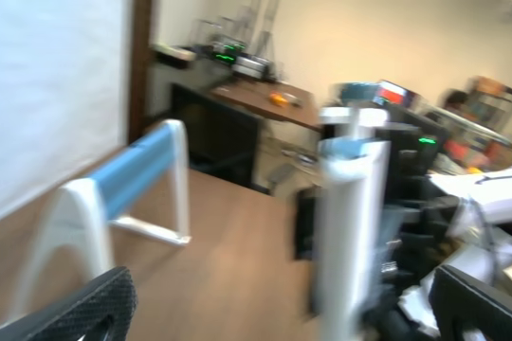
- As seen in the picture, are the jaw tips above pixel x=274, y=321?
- Yes.
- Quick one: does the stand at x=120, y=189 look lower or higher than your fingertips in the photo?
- In the photo, the stand at x=120, y=189 appears higher than the fingertips.
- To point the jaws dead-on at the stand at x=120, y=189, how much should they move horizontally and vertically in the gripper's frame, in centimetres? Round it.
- In the gripper frame, pointing the fingers straight at the stand at x=120, y=189 calls for a shift of 22 cm to the left and 13 cm down.
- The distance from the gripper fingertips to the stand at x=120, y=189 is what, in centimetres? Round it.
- The Euclidean distance from the gripper fingertips to the stand at x=120, y=189 is 37 cm.
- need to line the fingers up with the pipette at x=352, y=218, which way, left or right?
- The lateral correction needed for the pipette at x=352, y=218 is to the right.
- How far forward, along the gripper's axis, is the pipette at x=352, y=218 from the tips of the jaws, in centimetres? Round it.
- The approach-axis offset between the TCP and the pipette at x=352, y=218 is 6 cm.
